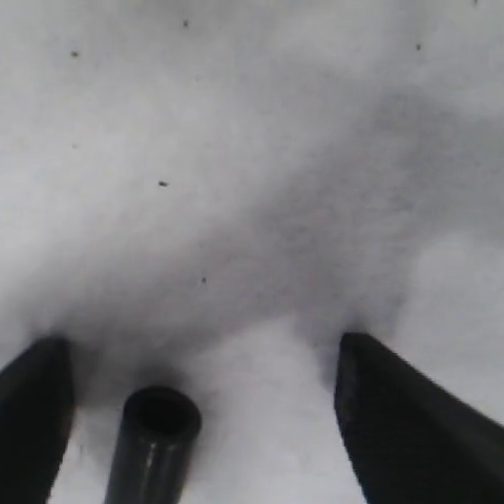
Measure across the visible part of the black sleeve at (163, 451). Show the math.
Actual span ≈ 1.7 cm
Edges: (117, 441), (190, 457)
Span in pixels = √((190 − 117)² + (457 − 441)²) = 75 px
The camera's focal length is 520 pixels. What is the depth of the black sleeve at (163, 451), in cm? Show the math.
Distance from the camera = focal length × actual span ÷ span in pixels = 520 × 1.7 ÷ 75 = 11.8 cm
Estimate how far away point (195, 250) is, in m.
0.119
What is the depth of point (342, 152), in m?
0.112
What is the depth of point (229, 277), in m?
0.123
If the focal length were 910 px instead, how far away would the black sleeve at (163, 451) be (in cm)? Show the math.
Distance from the camera = focal length × actual span ÷ span in pixels = 910 × 1.7 ÷ 75 = 20.6 cm
